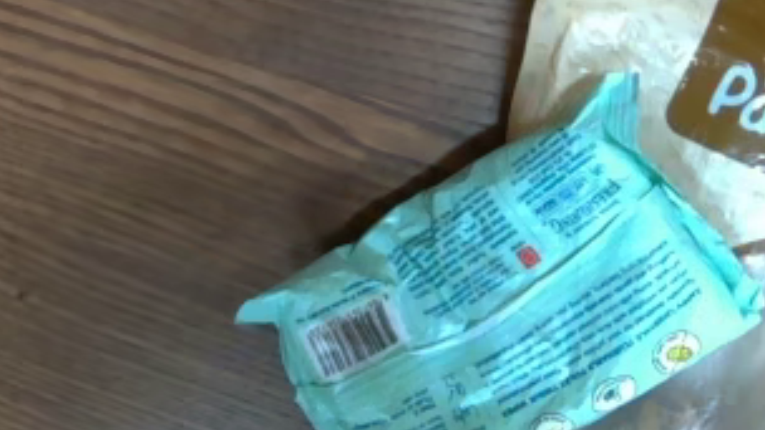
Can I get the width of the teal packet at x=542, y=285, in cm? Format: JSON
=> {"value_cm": 7.3}
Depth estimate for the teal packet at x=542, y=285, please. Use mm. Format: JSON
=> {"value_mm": 214}
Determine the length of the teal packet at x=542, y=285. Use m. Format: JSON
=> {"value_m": 0.115}
